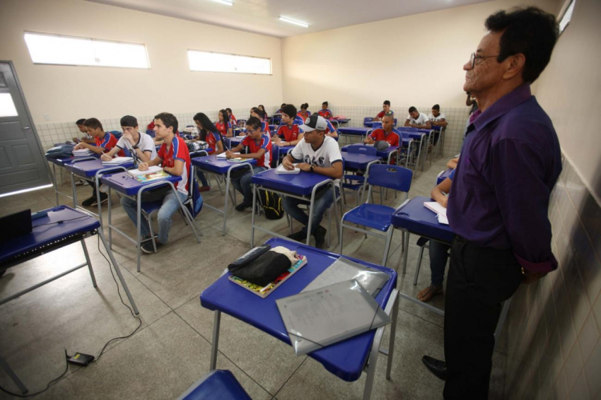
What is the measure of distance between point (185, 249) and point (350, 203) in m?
2.29

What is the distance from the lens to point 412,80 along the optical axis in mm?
7172

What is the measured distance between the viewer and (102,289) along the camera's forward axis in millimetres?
2232

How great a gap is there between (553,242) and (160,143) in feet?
19.6

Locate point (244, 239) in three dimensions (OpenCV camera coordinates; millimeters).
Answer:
(-632, 447, 2988)

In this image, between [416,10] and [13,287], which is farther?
[416,10]

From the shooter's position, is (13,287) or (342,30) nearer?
(13,287)

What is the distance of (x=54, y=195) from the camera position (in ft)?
15.8

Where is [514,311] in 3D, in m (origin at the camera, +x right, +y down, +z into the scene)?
(1.40, 0.73, 1.72)

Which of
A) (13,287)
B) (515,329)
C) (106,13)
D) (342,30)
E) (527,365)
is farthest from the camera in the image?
(342,30)

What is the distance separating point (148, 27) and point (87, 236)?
6569 mm

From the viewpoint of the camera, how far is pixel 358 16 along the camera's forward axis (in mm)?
6812

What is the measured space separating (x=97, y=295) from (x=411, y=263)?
8.98 feet

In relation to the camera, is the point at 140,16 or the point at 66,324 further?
the point at 140,16

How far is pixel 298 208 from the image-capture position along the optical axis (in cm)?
282

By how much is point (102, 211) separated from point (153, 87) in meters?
3.92

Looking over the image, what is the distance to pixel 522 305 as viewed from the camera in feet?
5.00

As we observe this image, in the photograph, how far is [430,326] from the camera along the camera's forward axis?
179cm

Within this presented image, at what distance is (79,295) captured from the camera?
2170 mm

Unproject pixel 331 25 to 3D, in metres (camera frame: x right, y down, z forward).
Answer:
(0.93, -5.13, 7.72)

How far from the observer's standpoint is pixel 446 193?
5.56 feet

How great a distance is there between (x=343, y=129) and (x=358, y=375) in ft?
19.9

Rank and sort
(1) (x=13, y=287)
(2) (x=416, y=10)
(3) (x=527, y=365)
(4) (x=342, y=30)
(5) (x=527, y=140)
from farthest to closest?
(4) (x=342, y=30) → (2) (x=416, y=10) → (1) (x=13, y=287) → (3) (x=527, y=365) → (5) (x=527, y=140)
